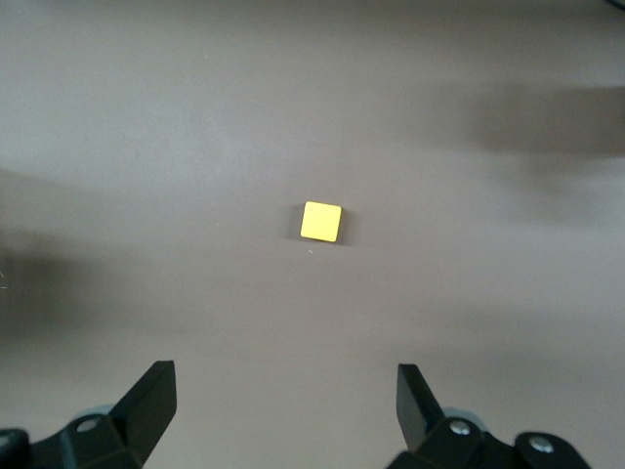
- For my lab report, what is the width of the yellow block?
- Around 5.0 cm.
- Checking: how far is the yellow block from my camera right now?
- Around 52.5 cm.
